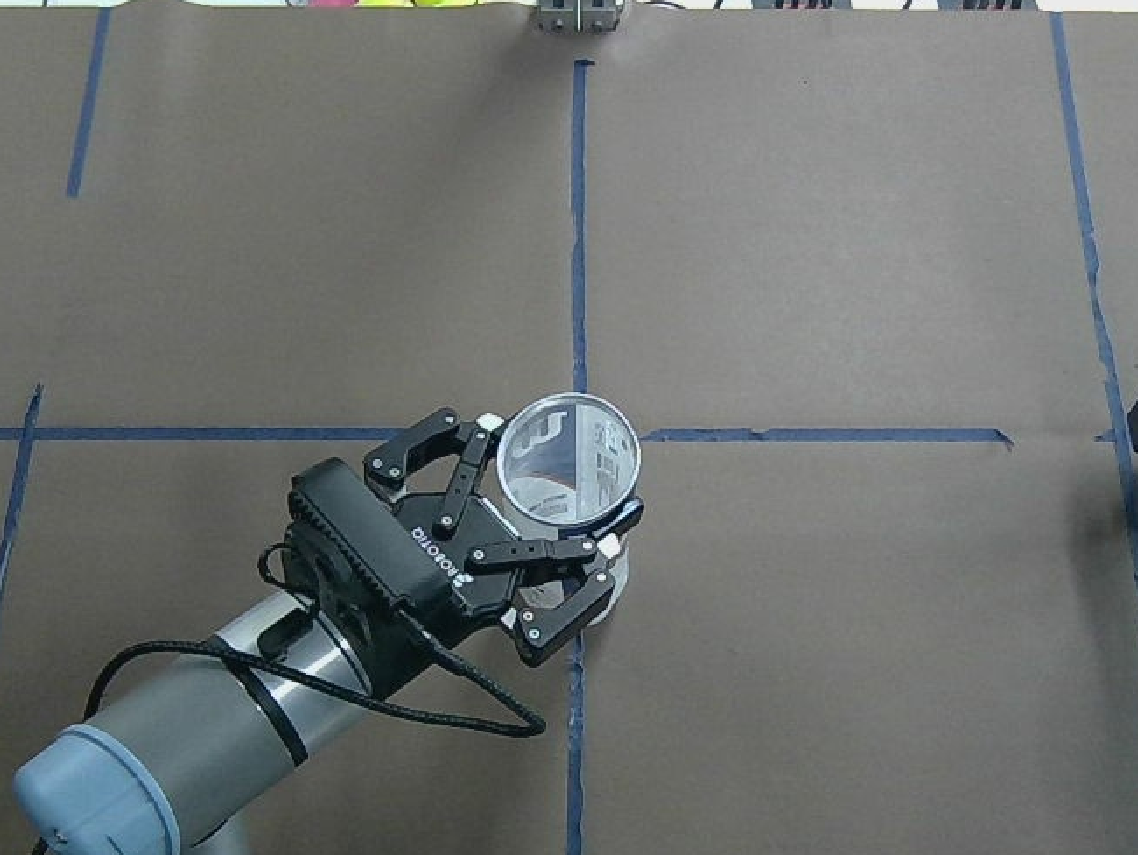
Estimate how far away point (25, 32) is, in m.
1.026
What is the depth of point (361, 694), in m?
0.586
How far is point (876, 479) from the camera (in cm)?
89.1
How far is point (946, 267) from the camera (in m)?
0.947
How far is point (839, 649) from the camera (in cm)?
84.0
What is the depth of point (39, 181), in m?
0.972
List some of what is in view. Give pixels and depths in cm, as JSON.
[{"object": "white tennis ball can", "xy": [568, 459], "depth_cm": 74.7}]
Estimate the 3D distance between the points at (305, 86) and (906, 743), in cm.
71.1
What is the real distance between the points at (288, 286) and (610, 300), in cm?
24.7
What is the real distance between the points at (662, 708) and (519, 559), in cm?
23.4
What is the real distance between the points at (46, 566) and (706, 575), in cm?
46.2
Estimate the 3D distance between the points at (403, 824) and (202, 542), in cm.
25.1
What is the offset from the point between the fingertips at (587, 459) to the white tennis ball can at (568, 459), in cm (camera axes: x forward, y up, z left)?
6.9, 0.7, 1.3
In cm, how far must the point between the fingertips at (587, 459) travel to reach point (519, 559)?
8.4
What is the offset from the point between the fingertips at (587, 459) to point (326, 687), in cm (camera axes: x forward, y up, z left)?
-10.6, -11.7, 12.0
